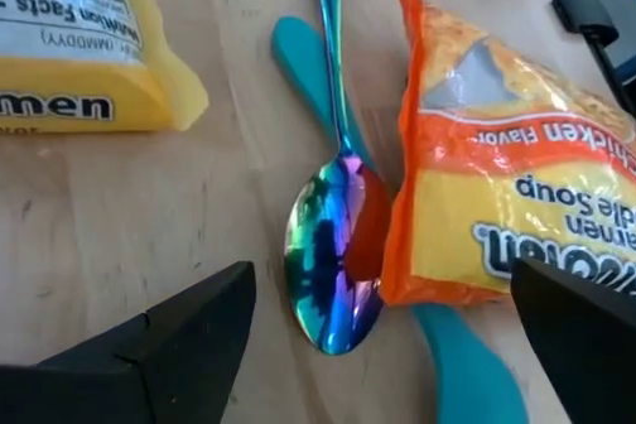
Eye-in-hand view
Query: To get the iridescent spoon at (333, 266) sliding toward the orange-and-yellow ramen soup packet at (529, 197), which side of it do I hit, right or left, camera view?
Result: left
Query: In which direction, leftward or rightward from the camera, would a sideways sweep of the orange-and-yellow ramen soup packet at (529, 197) bring it into contact with the iridescent spoon at (333, 266)?
Result: leftward
Query: If fog creeps into the image from the top edge, which of the iridescent spoon at (333, 266) or the orange-and-yellow ramen soup packet at (529, 197) is swallowed first?
Result: the orange-and-yellow ramen soup packet
